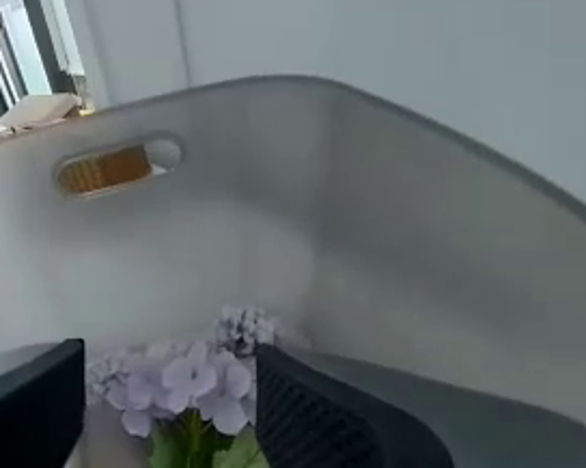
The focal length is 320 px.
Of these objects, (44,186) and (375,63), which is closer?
(44,186)

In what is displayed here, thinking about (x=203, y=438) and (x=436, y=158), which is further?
(x=203, y=438)

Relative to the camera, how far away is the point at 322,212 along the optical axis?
0.669ft

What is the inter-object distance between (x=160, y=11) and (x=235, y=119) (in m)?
0.476

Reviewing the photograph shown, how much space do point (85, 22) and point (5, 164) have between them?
68.6 cm

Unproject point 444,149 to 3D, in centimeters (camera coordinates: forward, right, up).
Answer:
(13.0, 6.1, 3.1)

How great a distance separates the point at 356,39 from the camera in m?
0.383

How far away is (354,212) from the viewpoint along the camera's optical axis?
7.34 inches

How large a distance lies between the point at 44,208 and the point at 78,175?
0.100 feet

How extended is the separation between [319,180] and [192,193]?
0.080 meters

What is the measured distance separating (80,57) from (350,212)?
0.812 meters

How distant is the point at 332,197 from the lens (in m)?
0.193

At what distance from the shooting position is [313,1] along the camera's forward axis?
14.61 inches

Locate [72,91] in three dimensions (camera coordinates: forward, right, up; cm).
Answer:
(134.8, -114.0, 76.1)

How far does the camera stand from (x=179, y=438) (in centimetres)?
18.2

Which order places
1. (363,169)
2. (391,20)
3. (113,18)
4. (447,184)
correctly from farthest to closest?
(113,18)
(391,20)
(363,169)
(447,184)

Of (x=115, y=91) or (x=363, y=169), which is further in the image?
(x=115, y=91)

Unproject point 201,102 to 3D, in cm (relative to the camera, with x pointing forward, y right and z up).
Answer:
(17.6, -5.0, 7.7)

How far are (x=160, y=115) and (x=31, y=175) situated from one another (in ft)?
0.283

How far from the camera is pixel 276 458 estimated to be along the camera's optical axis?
0.306 ft

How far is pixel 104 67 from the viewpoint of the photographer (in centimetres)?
62.5

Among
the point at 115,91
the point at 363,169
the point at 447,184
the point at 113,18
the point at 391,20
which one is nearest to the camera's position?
the point at 447,184

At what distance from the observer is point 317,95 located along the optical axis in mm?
176
